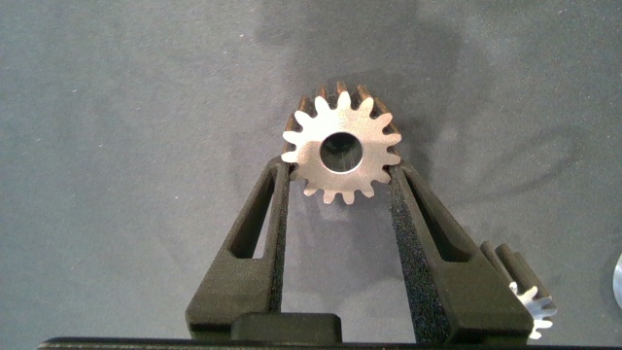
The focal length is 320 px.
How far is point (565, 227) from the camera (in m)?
0.16
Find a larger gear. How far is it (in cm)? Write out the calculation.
Position in the image: (353, 161)
Endpoints: (301, 179), (384, 106)
Apparent size = √((384 - 301)² + (179 - 106)²) = 111 px
Physical size ≈ 4.1 cm
Distance = focal length × physical size / apparent size = 320 × 4.1 / 111 = 11.8 cm
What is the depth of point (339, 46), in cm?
12.6
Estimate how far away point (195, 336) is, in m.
0.07
